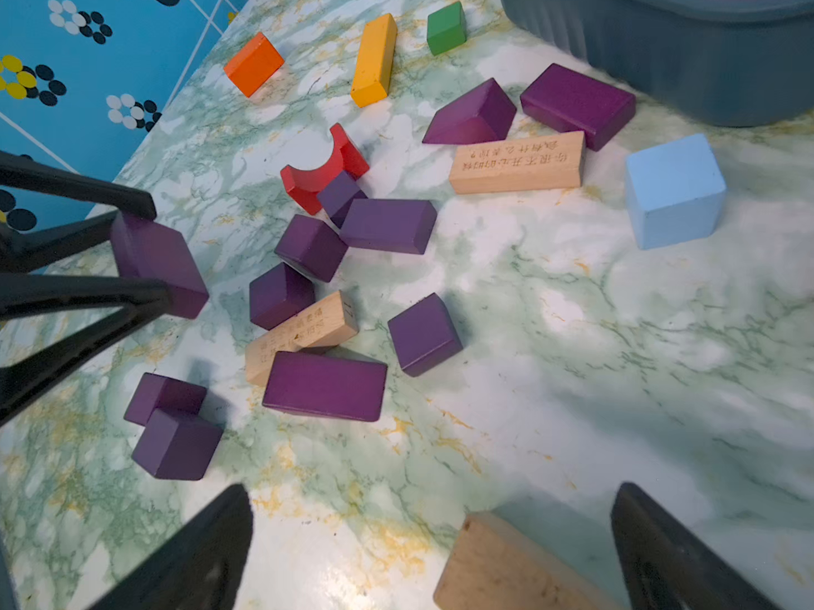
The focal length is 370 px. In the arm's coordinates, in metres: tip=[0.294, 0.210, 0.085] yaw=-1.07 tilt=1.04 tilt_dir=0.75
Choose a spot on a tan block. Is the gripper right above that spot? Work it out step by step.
Tan block: pixel (324, 325)
Spot straight below the gripper: (474, 511)
Error right in the picture ≈ -0.090 m
Error up in the picture ≈ 0.090 m
Picture right, in the arm's axes = (cos(yaw), sin(yaw)) = (cos(-1.07), sin(-1.07)) = (0.480, -0.877)
Picture up, in the arm's axes = (-sin(yaw), cos(yaw)) = (0.877, 0.480)
Move = error right × picture right + error up × picture up = -0.090 × (0.480, -0.877) + 0.090 × (0.877, 0.480) = (0.036, 0.122) m
Target = tip + move = (0.294, 0.210) + (0.036, 0.122) = (0.330, 0.332) m
Length of the move = √(0.036² + 0.122²) = 0.127 m
Lined up (within 0.02 m)? 0.127 ≥ 0.02, so no
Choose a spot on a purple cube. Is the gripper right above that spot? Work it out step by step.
Purple cube: pixel (150, 247)
Spot straight below the gripper: (474, 511)
Error right in the picture ≈ -0.134 m
Error up in the picture ≈ 0.099 m
Picture right, in the arm's axes = (cos(yaw), sin(yaw)) = (cos(-1.07), sin(-1.07)) = (0.480, -0.877)
Picture up, in the arm's axes = (-sin(yaw), cos(yaw)) = (0.877, 0.480)
Move = error right × picture right + error up × picture up = -0.134 × (0.480, -0.877) + 0.099 × (0.877, 0.480) = (0.023, 0.165) m
Target = tip + move = (0.294, 0.210) + (0.023, 0.165) = (0.317, 0.375) m
Length of the move = √(0.023² + 0.165²) = 0.167 m
Lined up (within 0.02 m)? 0.167 ≥ 0.02, so no
